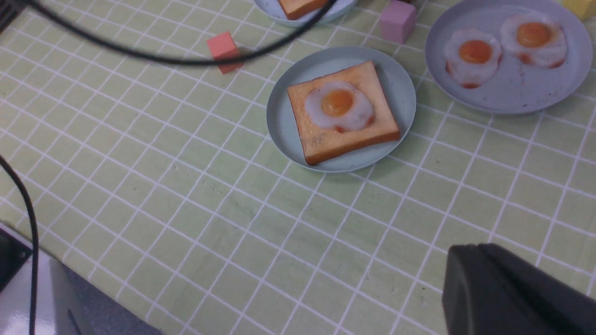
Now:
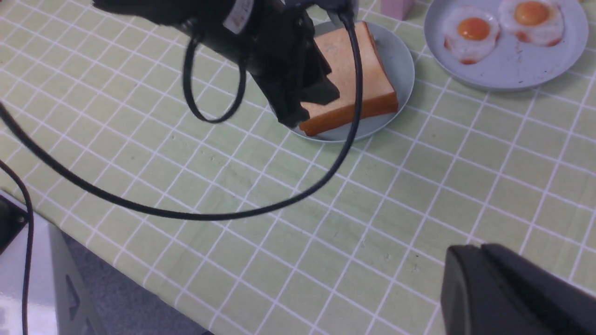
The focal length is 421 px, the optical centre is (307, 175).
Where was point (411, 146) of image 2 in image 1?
[415, 174]
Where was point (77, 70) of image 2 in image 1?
[79, 101]
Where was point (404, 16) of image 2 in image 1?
[404, 40]
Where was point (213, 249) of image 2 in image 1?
[216, 282]
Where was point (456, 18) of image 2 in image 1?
[457, 41]
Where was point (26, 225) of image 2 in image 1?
[28, 260]
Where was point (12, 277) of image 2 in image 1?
[16, 313]
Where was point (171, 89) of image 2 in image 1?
[172, 118]
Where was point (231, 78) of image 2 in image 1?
[232, 106]
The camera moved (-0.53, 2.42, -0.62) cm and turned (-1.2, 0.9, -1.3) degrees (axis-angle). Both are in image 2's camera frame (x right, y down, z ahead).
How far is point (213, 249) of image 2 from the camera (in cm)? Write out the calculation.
Match in image 1: (216, 282)
Lens distortion: small
With the camera's turn undone = (216, 282) rotated by (1.2, -0.9, 1.3) degrees = (207, 271)
Shift in y = 271 - 249 = 22 px
Pixels from centre = 271 - 175 = 96 px
Depth = (focal length * move down - pixels from centre * move ahead) / shift = (421 * 2.42 - 96 * (-0.62)) / 22 = (1018.82 - (-59.52)) / 22 = 1078.34 / 22 = 49.0 cm
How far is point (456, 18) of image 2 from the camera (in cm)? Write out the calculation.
Match in image 1: (457, 41)
Lens distortion: small
With the camera's turn undone = (457, 41) rotated by (1.2, -0.9, 1.3) degrees = (454, 35)
Shift in y = 35 - 18 = 17 px
Pixels from centre = 35 - 175 = -140 px
Depth = (focal length * move down - pixels from centre * move ahead) / shift = (421 * 2.42 - (-140) * (-0.62)) / 17 = (1018.82 - 86.8) / 17 = 932.02 / 17 = 54.8 cm
